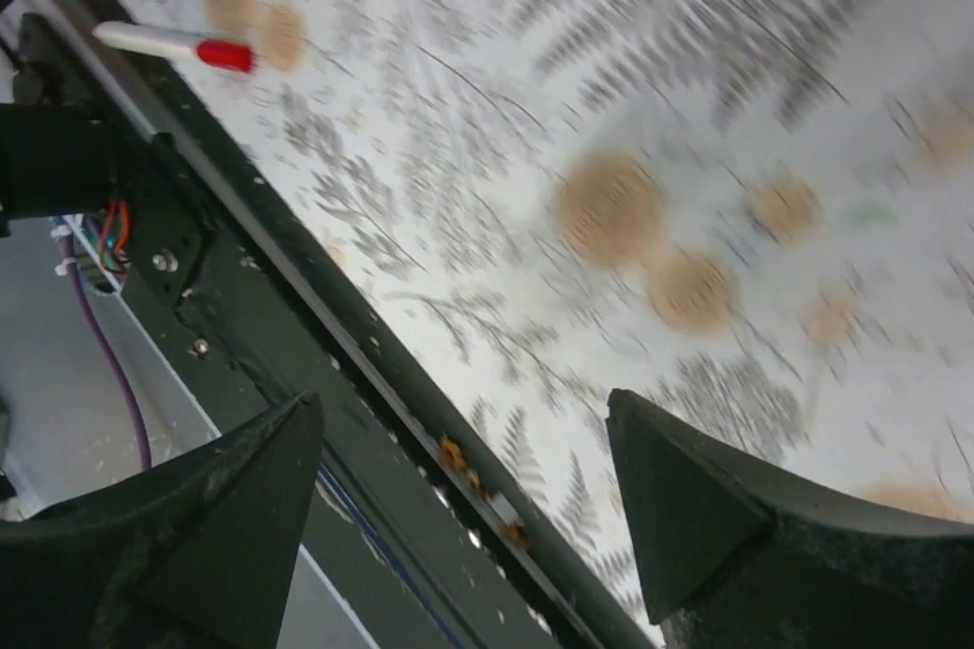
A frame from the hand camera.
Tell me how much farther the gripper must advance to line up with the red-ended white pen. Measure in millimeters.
234
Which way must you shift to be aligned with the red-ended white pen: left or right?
left
